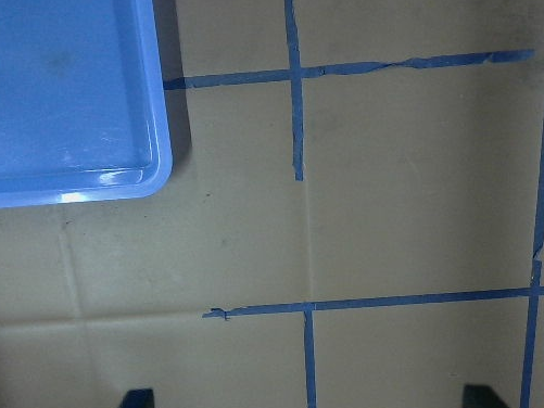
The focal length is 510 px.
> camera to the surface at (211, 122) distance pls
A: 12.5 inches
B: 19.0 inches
B: 19.0 inches
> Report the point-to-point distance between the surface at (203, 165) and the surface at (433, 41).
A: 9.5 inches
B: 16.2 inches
A: 9.5 inches
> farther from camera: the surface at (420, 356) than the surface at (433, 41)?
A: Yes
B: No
A: Yes
